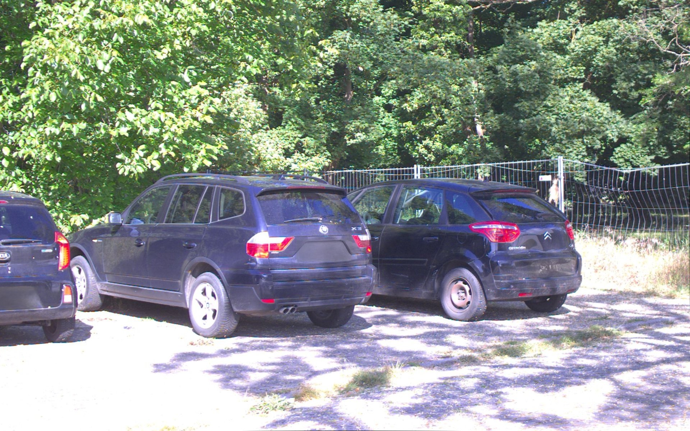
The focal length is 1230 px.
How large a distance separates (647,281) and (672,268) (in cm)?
54

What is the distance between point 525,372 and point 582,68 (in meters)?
28.8

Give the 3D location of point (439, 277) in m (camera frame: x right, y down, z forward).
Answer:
(1.15, 0.78, 14.67)

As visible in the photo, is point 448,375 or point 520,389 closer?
point 520,389

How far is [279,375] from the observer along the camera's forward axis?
1044 centimetres

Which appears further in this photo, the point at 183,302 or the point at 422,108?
the point at 422,108

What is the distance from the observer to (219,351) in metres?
11.9

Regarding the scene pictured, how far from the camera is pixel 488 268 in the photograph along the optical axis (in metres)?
14.1

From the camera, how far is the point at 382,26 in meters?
38.8

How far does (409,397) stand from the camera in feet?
30.9

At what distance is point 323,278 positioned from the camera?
12.4 metres

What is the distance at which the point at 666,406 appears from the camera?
8888mm

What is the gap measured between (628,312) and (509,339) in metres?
3.26

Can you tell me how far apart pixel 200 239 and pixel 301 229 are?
1.10 meters

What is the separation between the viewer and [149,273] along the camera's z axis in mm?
13562

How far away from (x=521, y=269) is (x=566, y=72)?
24932 millimetres

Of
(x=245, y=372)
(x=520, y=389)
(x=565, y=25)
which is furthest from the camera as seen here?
(x=565, y=25)

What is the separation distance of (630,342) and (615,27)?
26857mm

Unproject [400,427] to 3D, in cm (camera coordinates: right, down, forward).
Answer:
(39, 143, 817)

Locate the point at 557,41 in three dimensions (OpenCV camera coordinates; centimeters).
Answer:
(680, -537, 3907)

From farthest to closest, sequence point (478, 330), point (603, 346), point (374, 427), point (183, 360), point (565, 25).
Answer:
1. point (565, 25)
2. point (478, 330)
3. point (603, 346)
4. point (183, 360)
5. point (374, 427)

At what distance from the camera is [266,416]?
28.6 ft

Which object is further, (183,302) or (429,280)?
(429,280)
